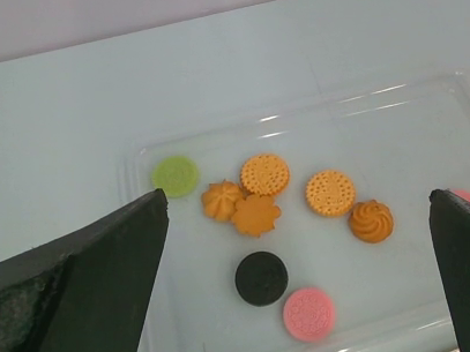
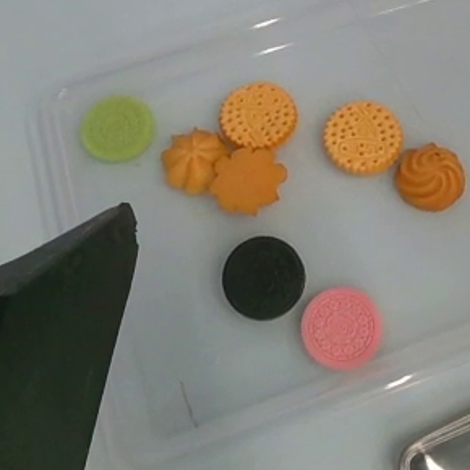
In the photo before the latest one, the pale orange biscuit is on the right.
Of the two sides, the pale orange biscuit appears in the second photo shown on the right.
